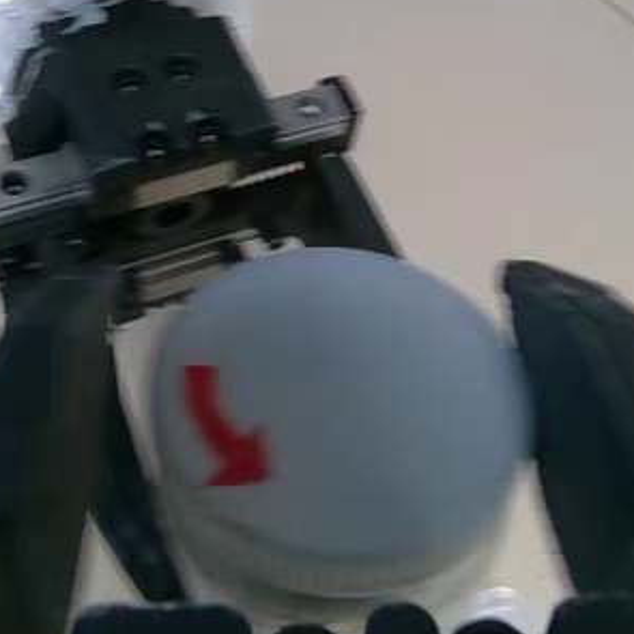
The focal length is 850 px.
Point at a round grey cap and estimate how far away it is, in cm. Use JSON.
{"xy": [319, 428], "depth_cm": 10.6}
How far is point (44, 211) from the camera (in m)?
0.151
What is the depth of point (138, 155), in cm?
14.6
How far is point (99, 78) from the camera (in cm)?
15.6
